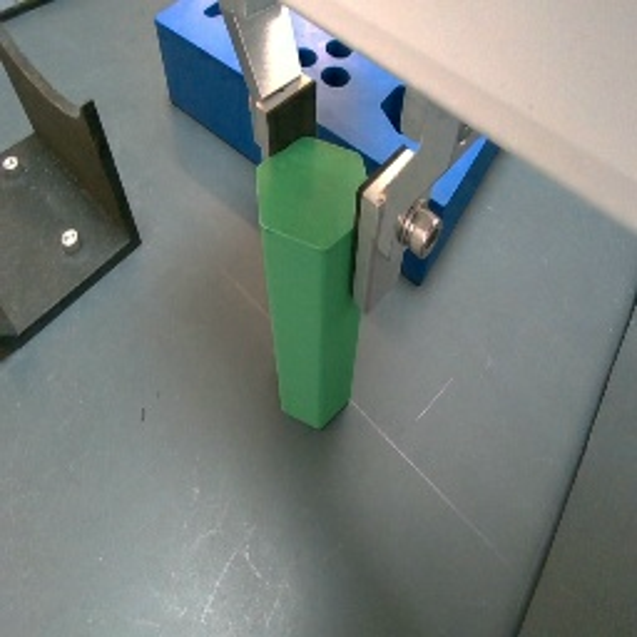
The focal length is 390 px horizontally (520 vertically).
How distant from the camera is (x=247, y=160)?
0.284 m

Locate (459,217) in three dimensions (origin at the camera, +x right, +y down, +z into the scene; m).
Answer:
(0.099, -0.050, 0.258)

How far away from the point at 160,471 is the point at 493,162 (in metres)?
0.277

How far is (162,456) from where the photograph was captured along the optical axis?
0.615 feet

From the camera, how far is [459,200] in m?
0.226

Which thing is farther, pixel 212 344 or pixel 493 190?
pixel 493 190

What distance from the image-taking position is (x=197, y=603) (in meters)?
0.161

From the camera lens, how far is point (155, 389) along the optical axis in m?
0.203

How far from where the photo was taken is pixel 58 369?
8.08 inches

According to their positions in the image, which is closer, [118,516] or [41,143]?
[118,516]

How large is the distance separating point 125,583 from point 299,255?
0.425ft

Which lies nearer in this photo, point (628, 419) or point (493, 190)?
point (628, 419)

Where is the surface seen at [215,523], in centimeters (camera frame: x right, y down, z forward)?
(-4.4, 7.0, 17.5)

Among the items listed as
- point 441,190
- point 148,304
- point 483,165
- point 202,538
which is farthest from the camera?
point 483,165

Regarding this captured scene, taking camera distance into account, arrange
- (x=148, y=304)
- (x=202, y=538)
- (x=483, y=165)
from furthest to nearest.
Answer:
(x=483, y=165) > (x=148, y=304) > (x=202, y=538)

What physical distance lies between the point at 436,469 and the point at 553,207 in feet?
0.593

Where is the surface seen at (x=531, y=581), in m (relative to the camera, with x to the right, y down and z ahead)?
(0.097, 0.087, 0.169)

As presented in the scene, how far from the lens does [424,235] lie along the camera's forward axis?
11.8 cm

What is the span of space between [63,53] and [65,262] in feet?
0.653

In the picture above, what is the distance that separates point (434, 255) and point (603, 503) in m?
0.125

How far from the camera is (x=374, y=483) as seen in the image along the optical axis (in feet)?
0.608

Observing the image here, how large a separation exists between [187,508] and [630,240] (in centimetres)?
30.7

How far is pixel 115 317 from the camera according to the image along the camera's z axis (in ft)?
0.725
